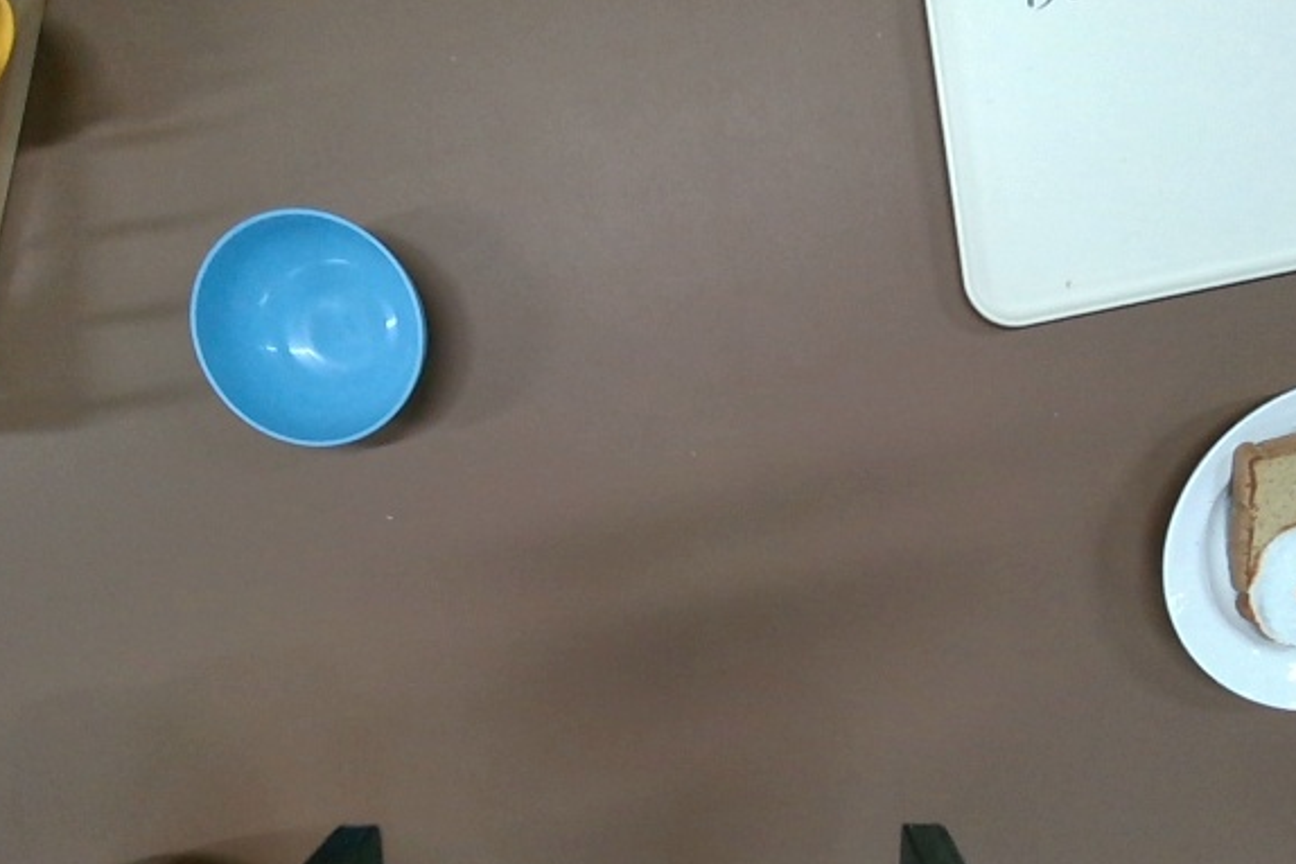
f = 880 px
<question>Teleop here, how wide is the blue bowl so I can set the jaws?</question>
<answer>135 millimetres</answer>
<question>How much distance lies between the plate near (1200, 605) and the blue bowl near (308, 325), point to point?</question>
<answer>601 millimetres</answer>
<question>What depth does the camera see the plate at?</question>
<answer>574 millimetres</answer>
